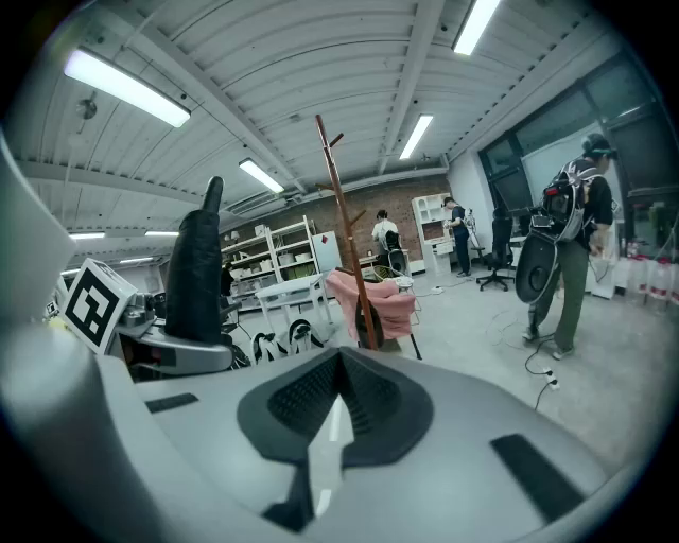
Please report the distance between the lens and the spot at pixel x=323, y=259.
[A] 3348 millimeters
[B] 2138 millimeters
[A] 3348 millimeters
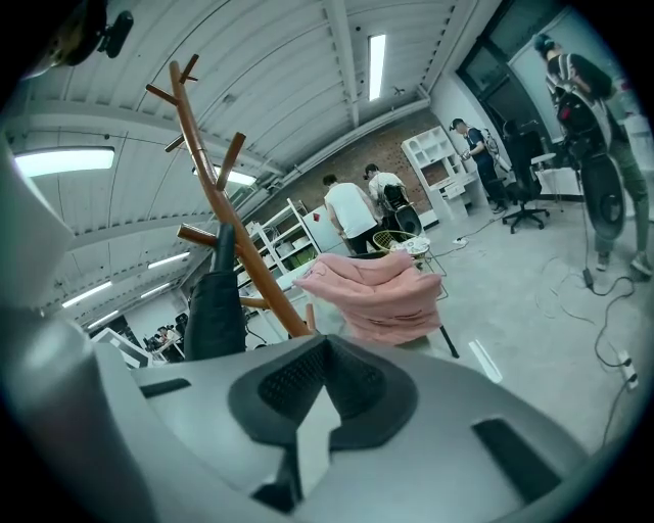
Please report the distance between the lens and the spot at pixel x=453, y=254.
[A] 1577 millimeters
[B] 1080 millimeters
[A] 1577 millimeters
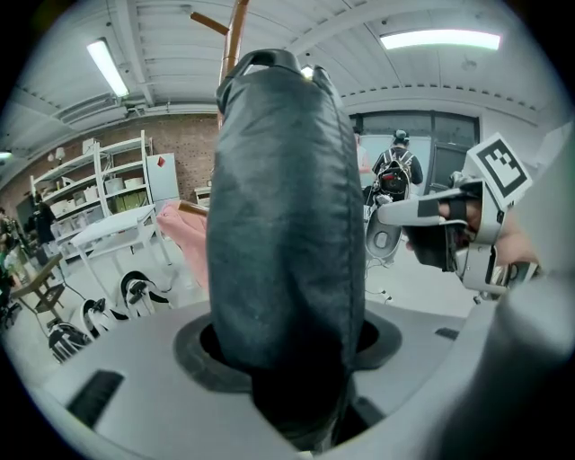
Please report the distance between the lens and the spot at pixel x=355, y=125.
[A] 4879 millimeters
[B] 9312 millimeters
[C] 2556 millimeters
[C] 2556 millimeters
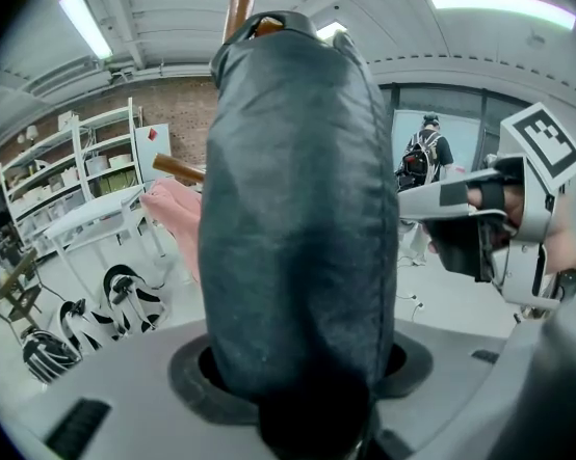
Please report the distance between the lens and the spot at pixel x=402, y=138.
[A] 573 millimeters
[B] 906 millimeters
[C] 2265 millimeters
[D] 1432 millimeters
[C] 2265 millimeters
